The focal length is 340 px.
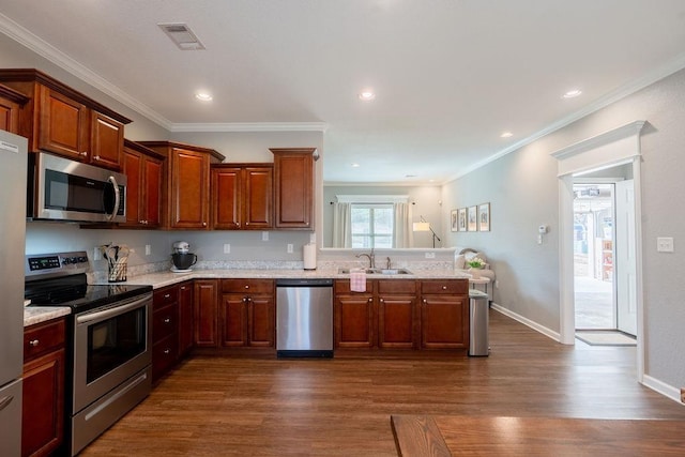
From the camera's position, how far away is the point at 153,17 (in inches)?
84.8

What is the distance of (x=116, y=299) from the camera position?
2.27 metres

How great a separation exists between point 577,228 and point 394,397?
230 inches

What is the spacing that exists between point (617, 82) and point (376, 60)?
223 centimetres

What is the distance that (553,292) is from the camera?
4207 mm

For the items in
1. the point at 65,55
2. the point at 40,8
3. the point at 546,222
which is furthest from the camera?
the point at 546,222

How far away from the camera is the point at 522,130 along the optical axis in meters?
4.42

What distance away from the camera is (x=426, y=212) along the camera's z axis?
919cm

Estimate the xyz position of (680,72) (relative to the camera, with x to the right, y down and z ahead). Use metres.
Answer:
(2.64, -1.22, 2.63)

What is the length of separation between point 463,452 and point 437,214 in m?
8.76

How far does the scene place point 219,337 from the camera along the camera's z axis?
3.57 metres

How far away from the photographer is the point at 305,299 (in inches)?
139

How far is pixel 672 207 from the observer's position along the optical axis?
8.87 ft

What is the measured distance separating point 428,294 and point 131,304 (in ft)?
8.94

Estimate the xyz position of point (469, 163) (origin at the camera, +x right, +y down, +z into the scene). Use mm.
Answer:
(2476, -1274, 6562)

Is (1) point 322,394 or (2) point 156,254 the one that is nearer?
(1) point 322,394

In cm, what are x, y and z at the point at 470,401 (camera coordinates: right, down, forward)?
(101, 136, 265)

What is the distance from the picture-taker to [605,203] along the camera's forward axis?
5918 mm

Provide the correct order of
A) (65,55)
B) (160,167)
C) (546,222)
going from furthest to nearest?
(546,222), (160,167), (65,55)

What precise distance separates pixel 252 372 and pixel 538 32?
360 centimetres

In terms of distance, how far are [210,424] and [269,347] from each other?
1250 mm

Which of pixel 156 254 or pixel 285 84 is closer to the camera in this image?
pixel 285 84

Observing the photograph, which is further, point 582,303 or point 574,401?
point 582,303
